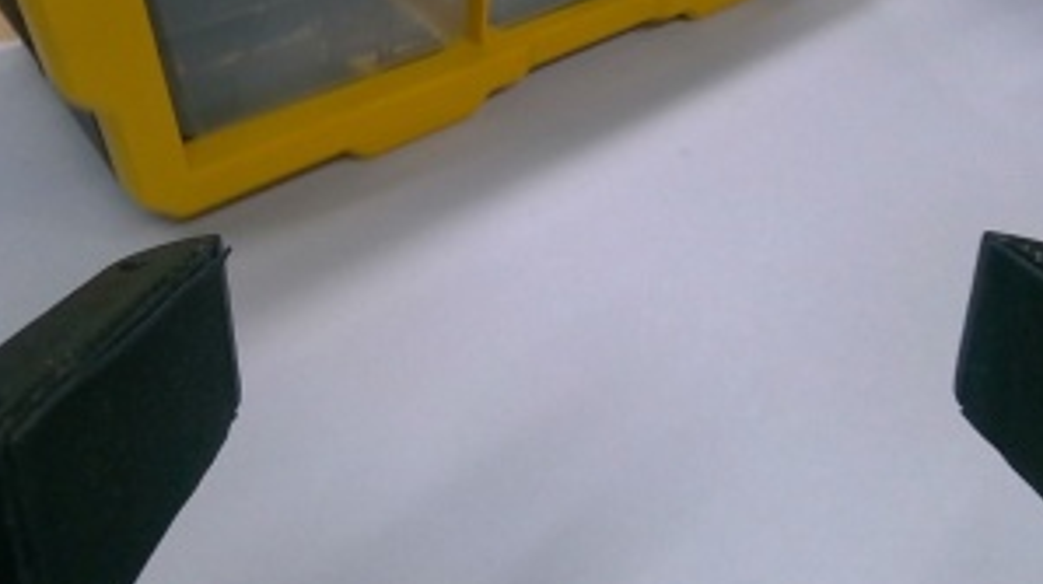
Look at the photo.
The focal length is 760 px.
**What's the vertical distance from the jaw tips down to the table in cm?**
9.4 cm

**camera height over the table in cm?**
17.4 cm

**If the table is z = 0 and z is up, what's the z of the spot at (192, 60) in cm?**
5.1 cm

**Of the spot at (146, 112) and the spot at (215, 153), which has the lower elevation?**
the spot at (215, 153)

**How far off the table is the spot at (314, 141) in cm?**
1.8 cm

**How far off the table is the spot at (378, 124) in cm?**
1.6 cm

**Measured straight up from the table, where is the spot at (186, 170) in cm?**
2.5 cm

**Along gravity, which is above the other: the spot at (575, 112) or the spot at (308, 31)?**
the spot at (308, 31)

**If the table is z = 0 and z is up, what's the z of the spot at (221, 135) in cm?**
2.5 cm

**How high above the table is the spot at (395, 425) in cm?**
0.0 cm

